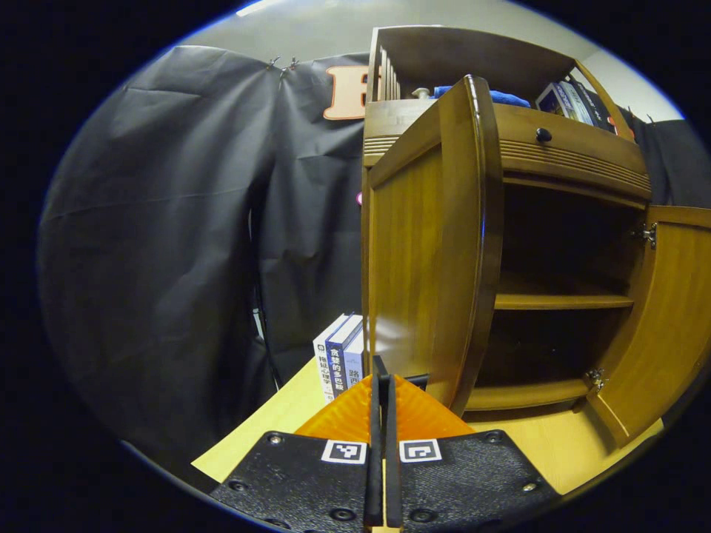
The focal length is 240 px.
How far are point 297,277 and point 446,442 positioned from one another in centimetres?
70.9

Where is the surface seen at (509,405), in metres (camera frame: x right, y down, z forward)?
(0.314, 0.339, 0.338)

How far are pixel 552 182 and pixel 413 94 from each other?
47.0cm

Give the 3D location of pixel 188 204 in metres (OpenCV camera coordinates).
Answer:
(-0.412, -0.168, 0.453)

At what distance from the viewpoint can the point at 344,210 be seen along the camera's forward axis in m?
0.710

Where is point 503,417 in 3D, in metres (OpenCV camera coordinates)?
(0.329, 0.406, 0.363)

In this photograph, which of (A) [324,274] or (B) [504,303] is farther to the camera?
(A) [324,274]

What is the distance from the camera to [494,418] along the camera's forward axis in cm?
36.8

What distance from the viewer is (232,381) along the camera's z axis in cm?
61.8

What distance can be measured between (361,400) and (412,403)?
0.088 feet

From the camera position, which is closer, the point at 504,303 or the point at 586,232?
the point at 504,303

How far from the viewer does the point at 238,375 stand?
644 millimetres

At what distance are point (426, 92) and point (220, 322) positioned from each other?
88.3 cm

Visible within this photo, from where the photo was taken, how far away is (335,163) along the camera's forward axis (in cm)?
66.9

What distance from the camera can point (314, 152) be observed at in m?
0.669

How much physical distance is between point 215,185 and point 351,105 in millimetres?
524

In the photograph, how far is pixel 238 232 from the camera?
57.0 centimetres

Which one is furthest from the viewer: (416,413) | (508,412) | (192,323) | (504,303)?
(192,323)

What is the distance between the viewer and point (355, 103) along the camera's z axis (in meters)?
0.627

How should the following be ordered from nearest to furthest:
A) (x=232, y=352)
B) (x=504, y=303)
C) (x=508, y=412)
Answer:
(x=504, y=303)
(x=508, y=412)
(x=232, y=352)

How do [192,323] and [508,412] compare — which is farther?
[192,323]

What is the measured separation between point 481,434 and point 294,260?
2.296ft

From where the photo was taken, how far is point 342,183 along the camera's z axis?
0.688 metres
